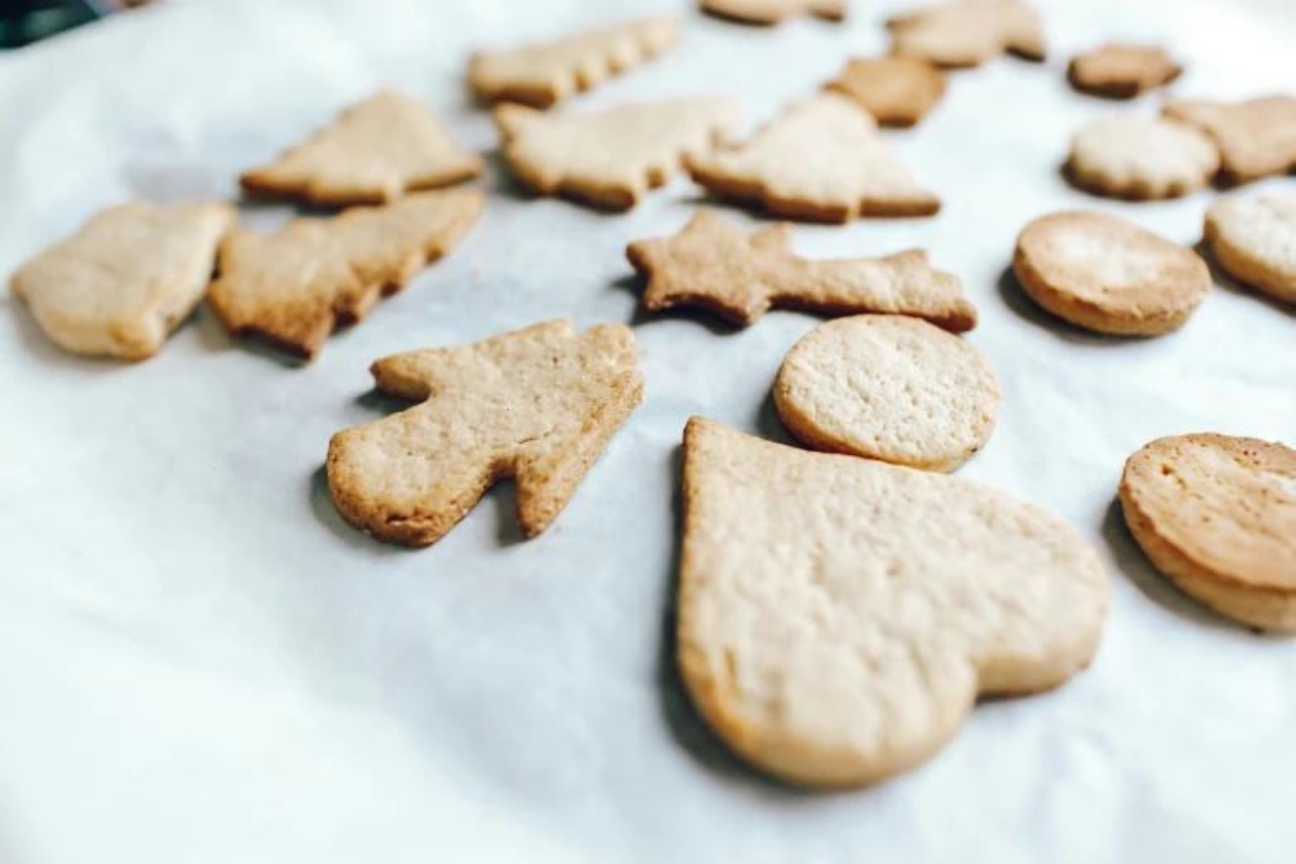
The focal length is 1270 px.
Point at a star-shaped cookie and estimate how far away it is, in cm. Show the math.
Position in the image: (788, 277)
Edge pixels: (626, 254), (970, 303)
Size in the image = √((970 − 626)² + (303 − 254)²) = 347 px
Physical size ≈ 6.7 cm
Distance from the camera = focal length × physical size / size in the image = 1270 × 6.7 / 347 = 24.5 cm
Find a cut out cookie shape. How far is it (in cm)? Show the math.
Position in the image: (866, 606)
Edge pixels: (681, 586), (1101, 626)
Size in the image = √((1101 − 681)² + (626 − 586)²) = 422 px
Physical size ≈ 6.2 cm
Distance from the camera = focal length × physical size / size in the image = 1270 × 6.2 / 422 = 18.7 cm
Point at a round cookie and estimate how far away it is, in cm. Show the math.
Position in the image: (889, 393)
Edge pixels: (778, 374), (998, 409)
Size in the image = √((998 − 778)² + (409 − 374)²) = 223 px
Physical size ≈ 3.8 cm
Distance from the camera = focal length × physical size / size in the image = 1270 × 3.8 / 223 = 21.6 cm
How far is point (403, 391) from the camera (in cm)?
22.8
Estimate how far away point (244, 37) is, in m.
0.307
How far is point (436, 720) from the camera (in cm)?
18.3
